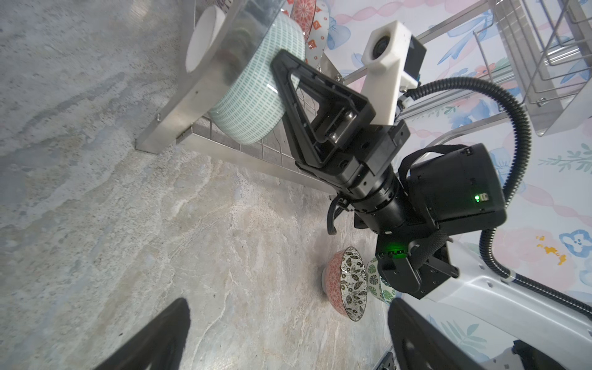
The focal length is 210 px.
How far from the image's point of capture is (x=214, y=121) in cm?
17.5

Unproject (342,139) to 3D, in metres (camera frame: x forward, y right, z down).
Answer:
(0.167, 0.041, -0.038)

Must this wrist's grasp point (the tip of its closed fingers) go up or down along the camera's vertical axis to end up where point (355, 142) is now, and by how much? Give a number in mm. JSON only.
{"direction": "up", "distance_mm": 87}

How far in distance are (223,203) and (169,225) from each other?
2.62 inches

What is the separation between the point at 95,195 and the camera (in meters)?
0.17

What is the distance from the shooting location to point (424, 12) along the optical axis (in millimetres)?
489

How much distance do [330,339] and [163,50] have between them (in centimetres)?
48.5

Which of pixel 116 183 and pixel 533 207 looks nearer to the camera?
pixel 116 183

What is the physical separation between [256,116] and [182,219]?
13.4 centimetres

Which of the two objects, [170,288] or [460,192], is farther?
[170,288]

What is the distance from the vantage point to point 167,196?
21.2 centimetres

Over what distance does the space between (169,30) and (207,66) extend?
19.6 centimetres

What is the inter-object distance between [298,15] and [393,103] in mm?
176

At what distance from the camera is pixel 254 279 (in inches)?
10.91

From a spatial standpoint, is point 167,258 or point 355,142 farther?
point 167,258

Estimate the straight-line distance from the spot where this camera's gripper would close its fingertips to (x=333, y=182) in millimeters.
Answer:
103

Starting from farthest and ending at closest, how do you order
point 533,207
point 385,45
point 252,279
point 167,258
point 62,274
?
point 533,207
point 252,279
point 167,258
point 385,45
point 62,274

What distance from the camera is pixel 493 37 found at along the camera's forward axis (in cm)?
56.6

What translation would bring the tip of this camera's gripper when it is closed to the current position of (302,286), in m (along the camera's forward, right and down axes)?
(0.255, 0.020, 0.102)

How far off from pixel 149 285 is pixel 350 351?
42.1 cm

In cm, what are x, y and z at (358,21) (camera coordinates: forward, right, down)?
(49.8, 16.2, -37.8)

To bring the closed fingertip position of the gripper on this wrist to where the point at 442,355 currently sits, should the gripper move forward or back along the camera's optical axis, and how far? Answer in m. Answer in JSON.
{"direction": "back", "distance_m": 0.032}

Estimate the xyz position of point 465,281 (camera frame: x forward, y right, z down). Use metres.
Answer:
(0.226, 0.190, 0.093)

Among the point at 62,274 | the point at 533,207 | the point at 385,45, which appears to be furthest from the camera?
the point at 533,207

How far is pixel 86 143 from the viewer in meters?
0.17

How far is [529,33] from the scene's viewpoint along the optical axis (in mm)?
289

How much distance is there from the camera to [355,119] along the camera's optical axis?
168 mm
